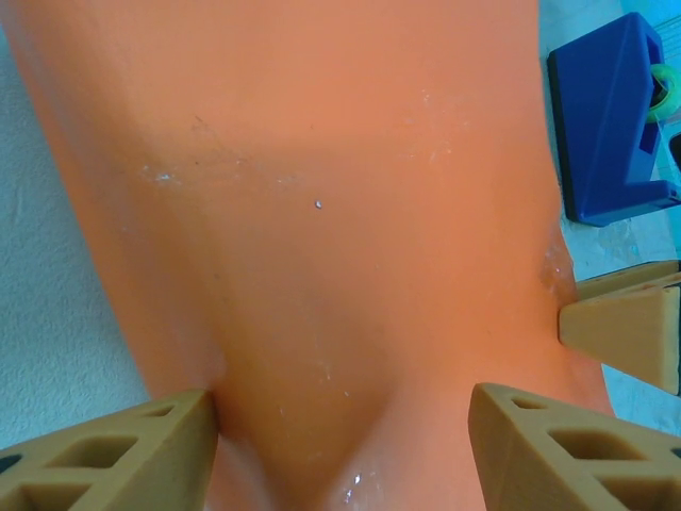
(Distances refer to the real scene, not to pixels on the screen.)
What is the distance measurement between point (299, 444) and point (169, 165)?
0.064 meters

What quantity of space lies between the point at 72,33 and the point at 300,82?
0.048m

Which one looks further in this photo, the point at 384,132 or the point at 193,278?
the point at 384,132

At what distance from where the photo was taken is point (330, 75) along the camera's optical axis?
4.27 inches

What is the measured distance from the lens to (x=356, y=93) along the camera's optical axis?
113mm

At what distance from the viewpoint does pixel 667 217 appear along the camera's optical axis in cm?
52.3

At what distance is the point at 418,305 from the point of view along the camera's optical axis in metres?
0.120

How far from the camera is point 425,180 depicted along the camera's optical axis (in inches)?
5.06

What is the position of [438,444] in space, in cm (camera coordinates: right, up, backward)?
(2.9, -5.4, -11.7)

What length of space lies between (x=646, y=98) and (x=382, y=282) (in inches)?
12.34

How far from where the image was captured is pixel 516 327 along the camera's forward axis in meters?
0.138

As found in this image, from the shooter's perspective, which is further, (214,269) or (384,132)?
(384,132)

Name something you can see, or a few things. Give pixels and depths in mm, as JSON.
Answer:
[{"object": "blue tape dispenser", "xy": [612, 117], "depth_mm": 317}, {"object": "paper", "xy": [320, 214], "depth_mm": 101}]

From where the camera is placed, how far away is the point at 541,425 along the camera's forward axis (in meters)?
0.071

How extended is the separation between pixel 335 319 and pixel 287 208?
0.029 meters

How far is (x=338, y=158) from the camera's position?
0.107 m

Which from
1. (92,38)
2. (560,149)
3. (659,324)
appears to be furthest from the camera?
(560,149)

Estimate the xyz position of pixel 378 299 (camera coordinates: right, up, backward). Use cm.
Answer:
(1.1, -1.2, -11.0)
